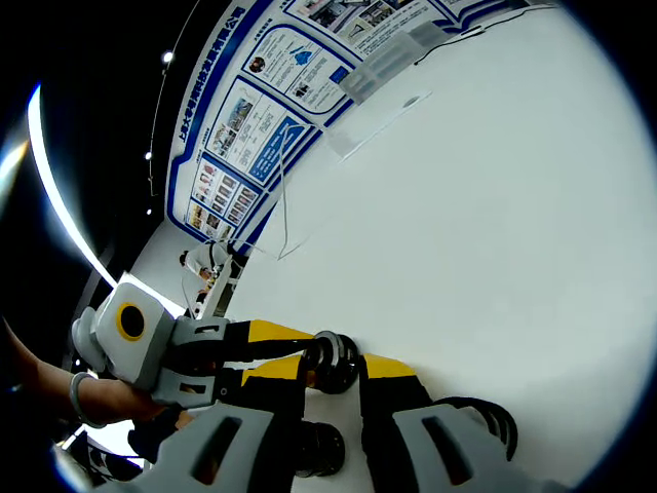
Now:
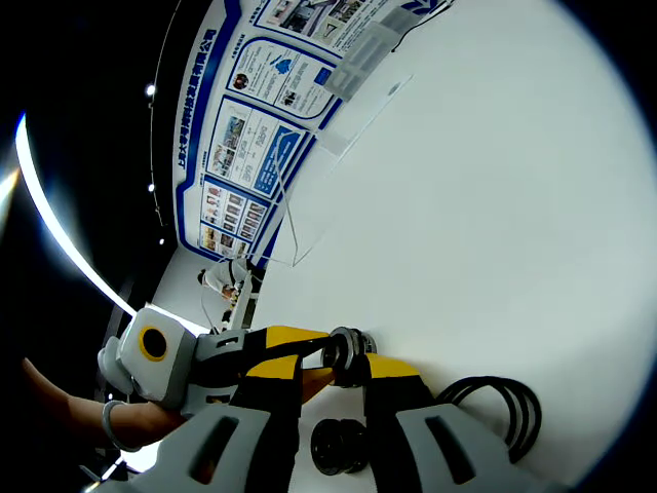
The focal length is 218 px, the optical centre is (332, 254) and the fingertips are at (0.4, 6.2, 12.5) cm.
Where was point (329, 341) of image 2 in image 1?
[312, 343]
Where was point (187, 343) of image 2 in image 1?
[164, 325]
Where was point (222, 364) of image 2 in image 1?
[199, 351]
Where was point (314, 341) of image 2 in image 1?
[298, 342]
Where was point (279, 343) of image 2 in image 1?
[263, 339]
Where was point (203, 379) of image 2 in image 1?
[178, 365]
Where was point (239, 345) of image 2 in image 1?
[219, 335]
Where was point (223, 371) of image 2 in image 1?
[199, 359]
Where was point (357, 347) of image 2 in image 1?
[342, 352]
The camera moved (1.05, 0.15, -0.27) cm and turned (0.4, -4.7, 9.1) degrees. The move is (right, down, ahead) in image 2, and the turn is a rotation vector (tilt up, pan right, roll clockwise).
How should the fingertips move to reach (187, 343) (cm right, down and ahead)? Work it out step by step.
In image 1: (164, 325)
Lens distortion: too large to triangulate
Depth ≈ 14.2 cm
Right of the camera ≈ -12.2 cm
Down from the camera ≈ 7.5 cm
From the fingertips = (right, down, depth) − fingertips = (-12.2, 7.5, 14.2) − (0.4, 6.2, 12.5) = (-12.6, 1.3, 1.7) cm
Is that point where the fingertips would close? no
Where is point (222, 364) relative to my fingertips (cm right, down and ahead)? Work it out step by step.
In image 1: (199, 351)
Lens distortion: too large to triangulate
Depth ≈ 15.0 cm
Right of the camera ≈ -9.3 cm
Down from the camera ≈ 9.3 cm
From the fingertips = (right, down, depth) − fingertips = (-9.3, 9.3, 15.0) − (0.4, 6.2, 12.5) = (-9.7, 3.1, 2.5) cm
Is that point where the fingertips would close? no
